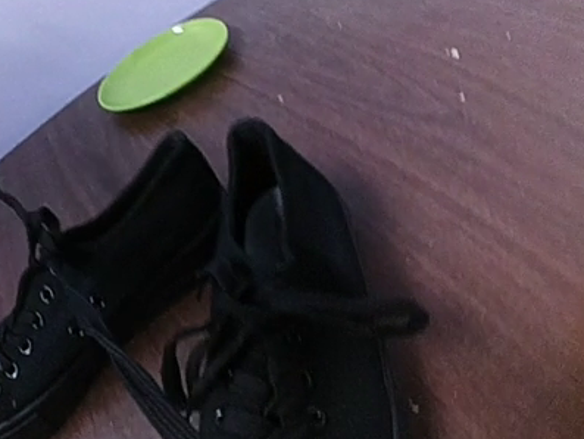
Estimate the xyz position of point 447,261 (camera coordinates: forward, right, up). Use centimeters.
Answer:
(24.6, 8.0, -2.1)

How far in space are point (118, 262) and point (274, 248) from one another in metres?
0.10

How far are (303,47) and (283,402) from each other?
33.8 centimetres

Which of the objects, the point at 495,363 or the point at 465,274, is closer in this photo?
the point at 495,363

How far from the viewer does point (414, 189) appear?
28.3cm

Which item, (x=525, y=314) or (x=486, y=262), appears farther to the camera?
(x=486, y=262)

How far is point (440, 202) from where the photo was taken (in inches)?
10.67

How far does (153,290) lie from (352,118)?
0.18 m

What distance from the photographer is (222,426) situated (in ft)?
0.57

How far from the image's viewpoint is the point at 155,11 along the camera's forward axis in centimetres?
61.7

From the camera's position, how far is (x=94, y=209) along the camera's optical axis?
38.2 centimetres

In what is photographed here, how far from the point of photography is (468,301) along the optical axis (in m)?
0.23

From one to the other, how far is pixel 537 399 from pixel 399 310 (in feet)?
0.24

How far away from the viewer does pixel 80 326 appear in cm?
24.5

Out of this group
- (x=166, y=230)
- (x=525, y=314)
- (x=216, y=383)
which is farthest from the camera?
(x=166, y=230)

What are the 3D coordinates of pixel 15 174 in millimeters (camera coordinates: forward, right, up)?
(486, -300, 52)

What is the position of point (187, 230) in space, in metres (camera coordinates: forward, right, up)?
(0.284, -0.060, -0.006)

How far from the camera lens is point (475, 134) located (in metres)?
0.29

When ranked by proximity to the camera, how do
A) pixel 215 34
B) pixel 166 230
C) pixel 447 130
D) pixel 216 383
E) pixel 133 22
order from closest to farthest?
pixel 216 383 < pixel 166 230 < pixel 447 130 < pixel 215 34 < pixel 133 22

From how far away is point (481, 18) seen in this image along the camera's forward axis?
1.224ft

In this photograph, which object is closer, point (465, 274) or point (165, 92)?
point (465, 274)

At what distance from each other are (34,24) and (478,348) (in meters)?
0.60

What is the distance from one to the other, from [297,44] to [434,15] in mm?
126
